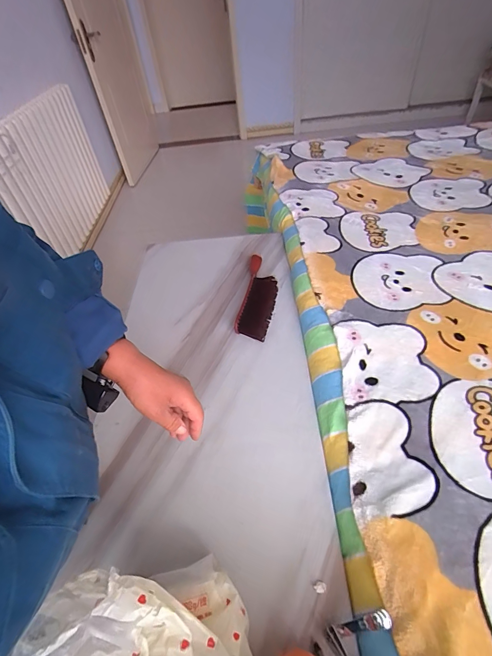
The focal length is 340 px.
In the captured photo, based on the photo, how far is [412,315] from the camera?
0.68 metres

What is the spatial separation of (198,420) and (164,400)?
0.192 ft

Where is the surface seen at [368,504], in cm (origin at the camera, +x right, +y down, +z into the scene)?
(16.2, 23.4, 45.2)

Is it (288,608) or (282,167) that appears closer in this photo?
(288,608)

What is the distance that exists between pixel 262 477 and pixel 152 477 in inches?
6.82

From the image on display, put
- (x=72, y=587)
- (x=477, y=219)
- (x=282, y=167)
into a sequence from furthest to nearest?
1. (x=282, y=167)
2. (x=477, y=219)
3. (x=72, y=587)

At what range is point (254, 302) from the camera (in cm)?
74.1

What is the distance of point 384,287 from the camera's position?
2.434ft

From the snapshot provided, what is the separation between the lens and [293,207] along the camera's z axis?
0.98 metres

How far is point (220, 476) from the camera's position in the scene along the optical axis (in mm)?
530

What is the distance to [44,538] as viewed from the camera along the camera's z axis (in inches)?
8.25

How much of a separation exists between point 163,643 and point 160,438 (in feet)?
0.94

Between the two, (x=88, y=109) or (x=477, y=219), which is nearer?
(x=477, y=219)

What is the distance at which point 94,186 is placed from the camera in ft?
7.34

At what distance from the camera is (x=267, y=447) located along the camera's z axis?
21.87 inches

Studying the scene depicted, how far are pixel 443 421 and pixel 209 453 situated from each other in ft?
1.20

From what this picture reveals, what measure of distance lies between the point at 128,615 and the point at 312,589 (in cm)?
24.0

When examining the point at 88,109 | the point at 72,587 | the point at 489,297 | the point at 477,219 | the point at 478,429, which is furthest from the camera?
the point at 88,109

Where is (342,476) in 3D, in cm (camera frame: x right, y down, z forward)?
(14.0, 21.7, 49.7)

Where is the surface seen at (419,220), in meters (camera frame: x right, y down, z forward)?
(0.466, -0.288, 0.915)

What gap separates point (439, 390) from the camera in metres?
0.56

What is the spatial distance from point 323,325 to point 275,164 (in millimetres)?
750

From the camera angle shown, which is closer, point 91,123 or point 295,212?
point 295,212
